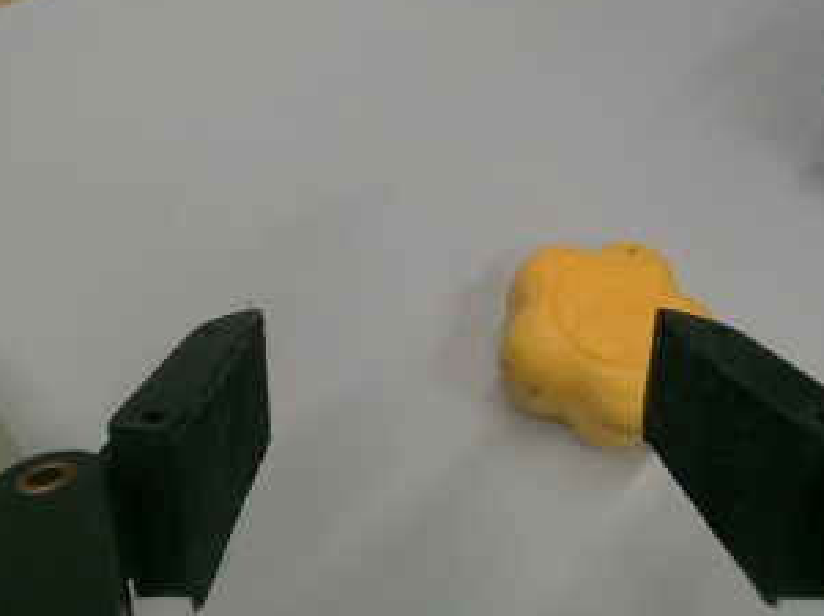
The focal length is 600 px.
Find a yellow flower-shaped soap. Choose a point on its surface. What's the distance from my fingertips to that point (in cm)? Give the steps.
Where the fingertips would meet: pixel (445, 354), depth ≈ 11.4 cm
Yellow flower-shaped soap: pixel (589, 294), depth ≈ 17.4 cm
Forward = object depth - fingertip depth = 17.4 - 11.4 = 6.0 cm
Right of the fingertips ≈ 4.7 cm
Down from the fingertips ≈ -1.4 cm
Straight-line distance = √(forward² + right² + down²) = √(6.0² + 4.7² + (-1.4)²) = 7.7 cm
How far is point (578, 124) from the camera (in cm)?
26.4
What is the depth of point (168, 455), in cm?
6.8
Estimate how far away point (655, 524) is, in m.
0.171
